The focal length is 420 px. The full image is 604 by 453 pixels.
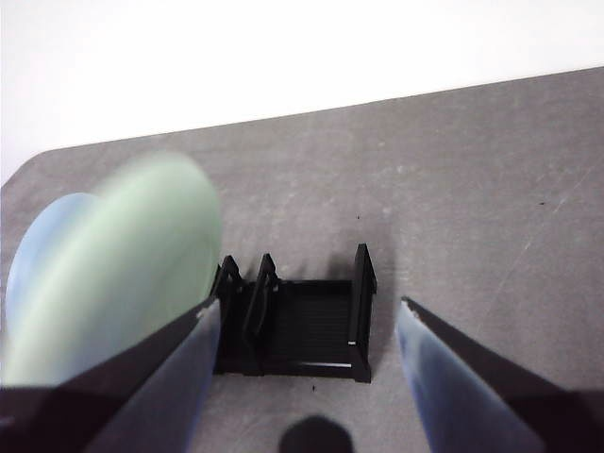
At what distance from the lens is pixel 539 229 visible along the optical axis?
49.3 centimetres

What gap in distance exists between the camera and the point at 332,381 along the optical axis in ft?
1.432

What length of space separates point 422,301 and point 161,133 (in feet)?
2.198

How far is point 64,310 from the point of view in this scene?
266 mm

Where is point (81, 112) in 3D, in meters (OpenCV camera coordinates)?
(-0.477, -0.235, 0.895)

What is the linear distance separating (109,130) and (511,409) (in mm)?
992

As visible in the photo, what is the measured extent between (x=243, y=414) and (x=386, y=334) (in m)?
0.169

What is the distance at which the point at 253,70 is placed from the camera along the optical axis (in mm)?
769

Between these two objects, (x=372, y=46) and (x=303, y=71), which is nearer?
(x=372, y=46)

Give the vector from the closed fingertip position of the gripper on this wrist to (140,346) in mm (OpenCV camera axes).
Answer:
(-38, 1, -39)

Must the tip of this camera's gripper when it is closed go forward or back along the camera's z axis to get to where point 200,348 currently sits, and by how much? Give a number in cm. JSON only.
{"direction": "back", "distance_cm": 2.5}

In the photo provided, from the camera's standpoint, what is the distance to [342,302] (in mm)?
491

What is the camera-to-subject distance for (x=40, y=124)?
931mm

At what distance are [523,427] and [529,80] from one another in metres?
0.745

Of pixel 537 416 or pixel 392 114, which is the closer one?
pixel 537 416

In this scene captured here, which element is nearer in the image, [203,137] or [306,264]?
[306,264]

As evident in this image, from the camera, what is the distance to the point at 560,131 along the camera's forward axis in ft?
1.939

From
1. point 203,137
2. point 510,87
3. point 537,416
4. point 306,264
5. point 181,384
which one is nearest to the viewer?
point 537,416

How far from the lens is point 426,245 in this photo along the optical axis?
0.521 meters

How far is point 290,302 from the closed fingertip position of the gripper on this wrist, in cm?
38.2

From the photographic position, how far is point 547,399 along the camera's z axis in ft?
0.218

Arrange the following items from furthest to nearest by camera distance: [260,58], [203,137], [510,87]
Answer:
[203,137]
[260,58]
[510,87]

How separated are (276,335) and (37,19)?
2.363 feet

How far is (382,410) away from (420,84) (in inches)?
21.69

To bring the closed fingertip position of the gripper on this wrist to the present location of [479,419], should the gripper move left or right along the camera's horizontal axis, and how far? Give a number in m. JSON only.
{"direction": "right", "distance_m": 0.033}

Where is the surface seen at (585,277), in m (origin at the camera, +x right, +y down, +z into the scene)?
(0.284, 0.054, 0.439)

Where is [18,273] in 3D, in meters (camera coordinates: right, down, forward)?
(-0.264, 0.044, 0.387)
